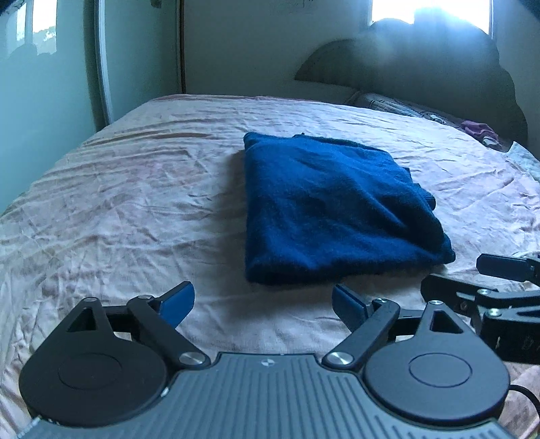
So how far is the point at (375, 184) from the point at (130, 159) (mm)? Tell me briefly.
About 359 mm apart.
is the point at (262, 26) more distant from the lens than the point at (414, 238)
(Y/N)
Y
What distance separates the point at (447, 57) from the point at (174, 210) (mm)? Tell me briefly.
~1840 mm
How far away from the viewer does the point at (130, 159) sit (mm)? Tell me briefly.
Approximately 353 mm.
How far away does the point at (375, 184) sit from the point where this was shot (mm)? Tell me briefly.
Estimated at 235 mm.
